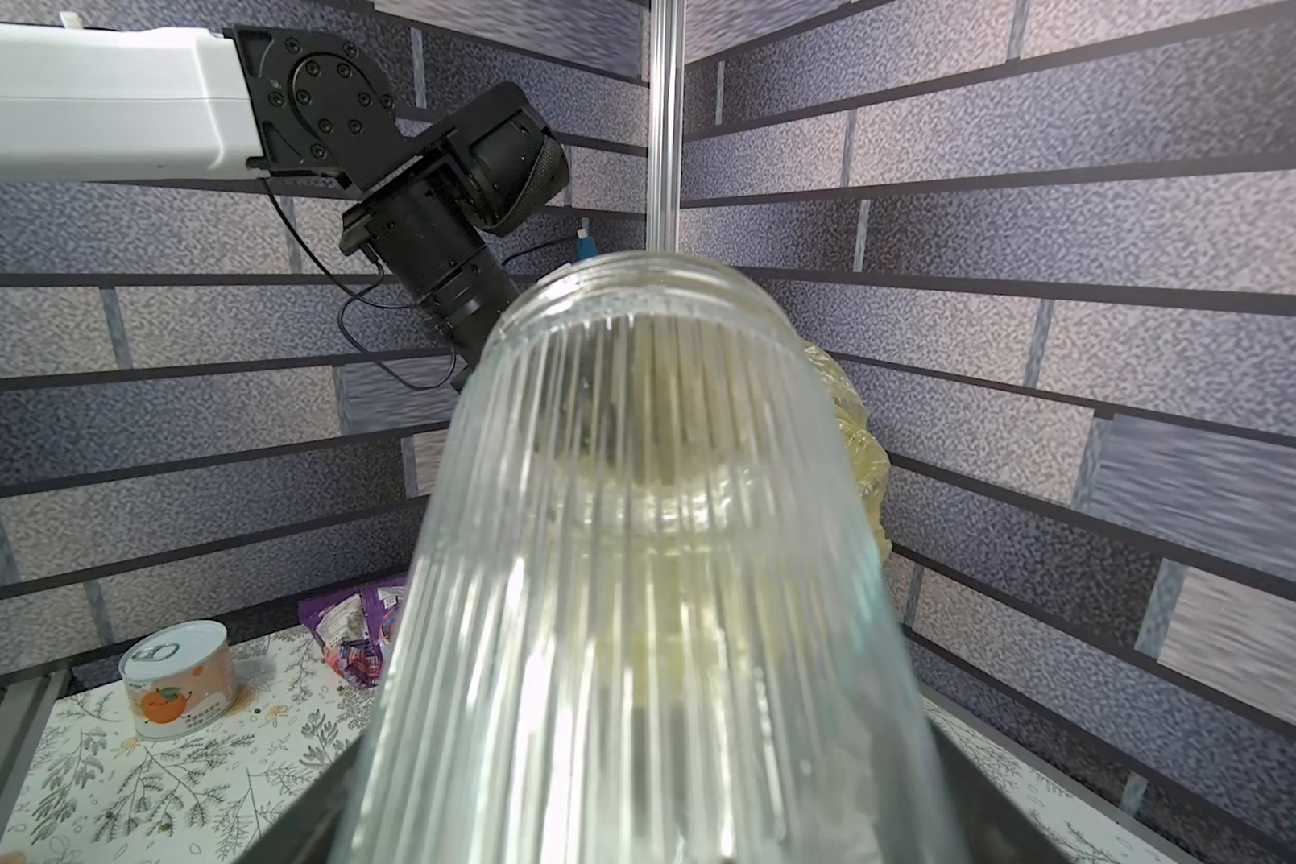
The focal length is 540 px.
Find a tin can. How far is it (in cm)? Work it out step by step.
Position in the image: (175, 668)
Opposite edges: (166, 628), (195, 729)
Size in pixels = √((195 − 166)² + (729 − 628)²) = 105 px
Physical size ≈ 9.1 cm
Depth = focal length × physical size ÷ size in pixels = 540 × 9.1 ÷ 105 = 46.8 cm
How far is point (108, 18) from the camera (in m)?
0.454
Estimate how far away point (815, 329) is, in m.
0.653
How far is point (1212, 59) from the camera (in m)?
0.374
